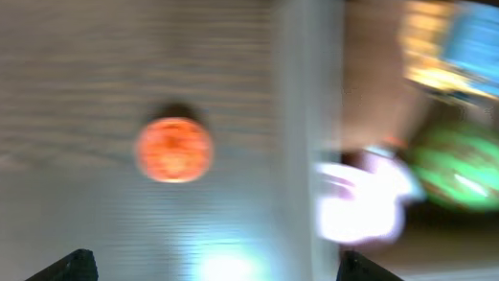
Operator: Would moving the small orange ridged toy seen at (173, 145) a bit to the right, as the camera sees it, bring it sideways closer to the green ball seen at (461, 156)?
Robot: Yes
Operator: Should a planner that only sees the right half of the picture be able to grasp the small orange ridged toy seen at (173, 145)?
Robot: No
